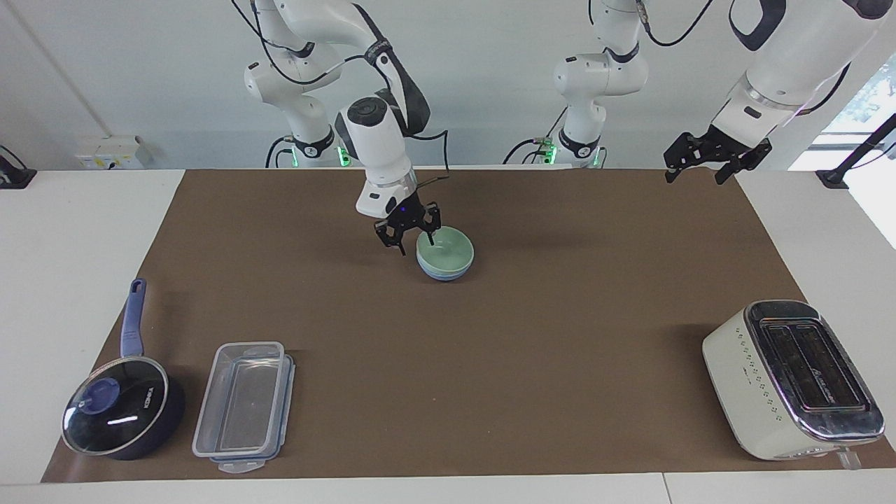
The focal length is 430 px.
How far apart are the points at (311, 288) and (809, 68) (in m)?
0.947
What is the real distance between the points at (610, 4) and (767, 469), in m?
1.021
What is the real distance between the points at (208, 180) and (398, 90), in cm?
71.3
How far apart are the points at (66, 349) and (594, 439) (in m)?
1.101
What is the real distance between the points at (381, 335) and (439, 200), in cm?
41.7
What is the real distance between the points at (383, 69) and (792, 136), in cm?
213.9
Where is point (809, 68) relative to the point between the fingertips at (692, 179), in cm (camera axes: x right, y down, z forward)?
-0.7, -8.9, -25.5
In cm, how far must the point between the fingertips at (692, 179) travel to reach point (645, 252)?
34.7
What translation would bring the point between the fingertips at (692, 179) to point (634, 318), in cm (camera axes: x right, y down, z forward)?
-1.3, 28.0, 20.9
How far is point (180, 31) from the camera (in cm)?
151.1
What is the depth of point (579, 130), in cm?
126.1
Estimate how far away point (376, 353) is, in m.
0.919
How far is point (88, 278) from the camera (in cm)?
101.0
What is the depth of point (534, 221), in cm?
113.8
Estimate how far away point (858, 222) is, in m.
1.178
